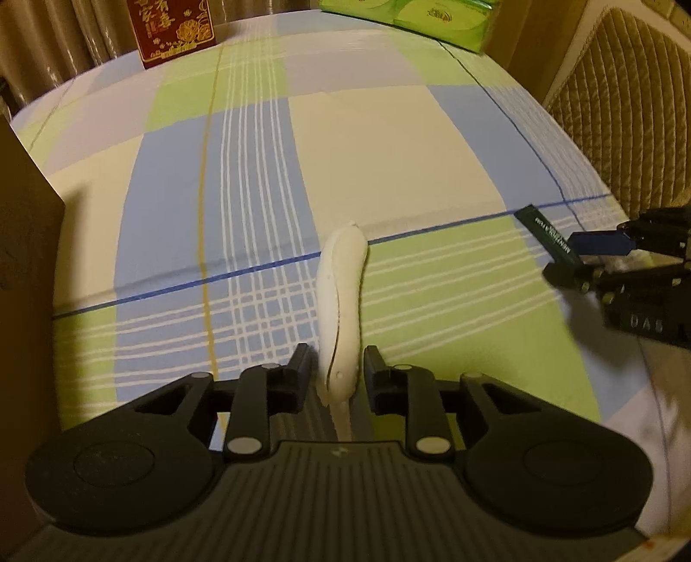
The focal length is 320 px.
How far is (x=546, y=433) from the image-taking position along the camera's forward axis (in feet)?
0.179

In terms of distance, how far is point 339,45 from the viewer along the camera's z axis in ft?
1.069

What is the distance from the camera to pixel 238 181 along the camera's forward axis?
22.0cm

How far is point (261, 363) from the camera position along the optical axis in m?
0.164

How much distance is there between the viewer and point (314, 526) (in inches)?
1.54

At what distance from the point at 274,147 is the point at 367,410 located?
0.654 feet

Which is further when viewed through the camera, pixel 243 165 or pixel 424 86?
pixel 424 86

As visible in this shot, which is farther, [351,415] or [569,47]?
[569,47]

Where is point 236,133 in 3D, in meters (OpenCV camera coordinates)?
(-0.089, -0.120, 0.244)

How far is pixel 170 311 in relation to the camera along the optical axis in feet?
0.572

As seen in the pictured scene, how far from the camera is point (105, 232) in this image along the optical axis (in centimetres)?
19.8

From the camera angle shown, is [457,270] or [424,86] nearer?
[457,270]

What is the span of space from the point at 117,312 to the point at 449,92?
0.357m

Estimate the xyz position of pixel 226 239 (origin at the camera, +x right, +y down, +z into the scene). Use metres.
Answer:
(-0.074, -0.023, 0.198)

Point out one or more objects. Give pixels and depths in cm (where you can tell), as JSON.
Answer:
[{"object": "quilted chair", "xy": [626, 121]}, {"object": "white curved comb handle", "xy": [340, 298], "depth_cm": 17.1}]

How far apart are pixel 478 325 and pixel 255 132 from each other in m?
0.223

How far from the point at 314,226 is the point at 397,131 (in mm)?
120

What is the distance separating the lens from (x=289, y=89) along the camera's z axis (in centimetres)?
27.5
